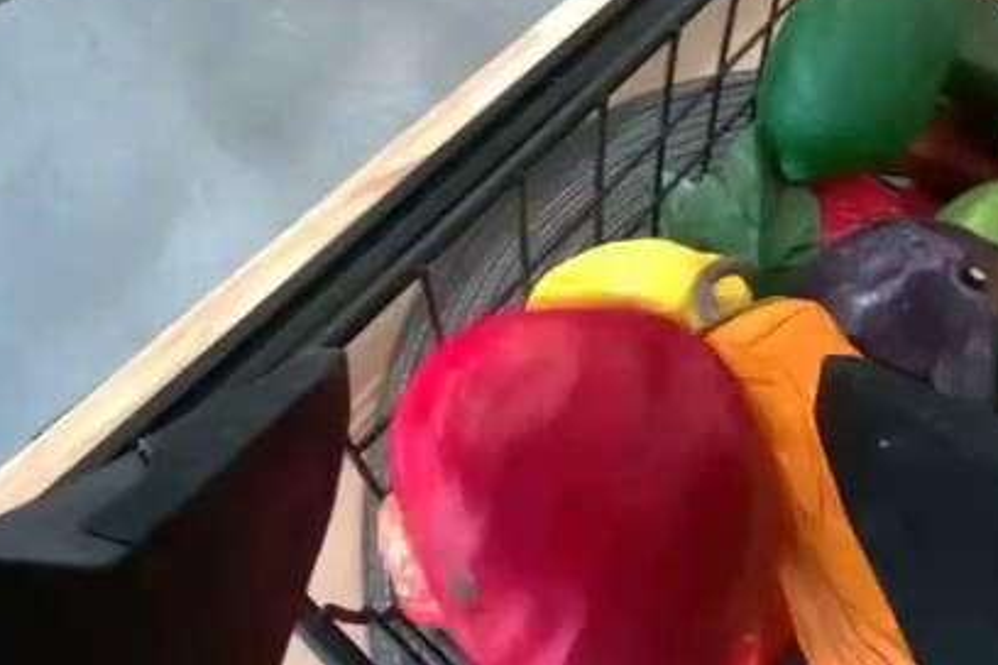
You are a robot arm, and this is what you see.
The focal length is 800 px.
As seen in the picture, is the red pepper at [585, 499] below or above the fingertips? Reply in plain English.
In the picture, the red pepper at [585, 499] is below the fingertips.
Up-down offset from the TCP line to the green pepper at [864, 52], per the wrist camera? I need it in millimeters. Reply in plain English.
Viewed through the wrist-mounted camera, the green pepper at [864, 52] is displaced vertically from the gripper's boresight by 33 mm up.
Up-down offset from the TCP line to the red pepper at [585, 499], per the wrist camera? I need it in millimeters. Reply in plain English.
Viewed through the wrist-mounted camera, the red pepper at [585, 499] is displaced vertically from the gripper's boresight by 15 mm down.
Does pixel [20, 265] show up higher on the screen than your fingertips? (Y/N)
Y.
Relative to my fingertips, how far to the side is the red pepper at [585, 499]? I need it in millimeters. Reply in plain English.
In the left-right direction, the red pepper at [585, 499] is displaced from the claw by 2 mm left.
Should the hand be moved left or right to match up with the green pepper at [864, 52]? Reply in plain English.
Relative to the gripper, the green pepper at [864, 52] is on the right.
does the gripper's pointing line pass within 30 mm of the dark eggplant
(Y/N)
N.
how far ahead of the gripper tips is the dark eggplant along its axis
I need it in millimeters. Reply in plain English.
Along where the gripper points, the separation between its tips and the dark eggplant is 61 mm.
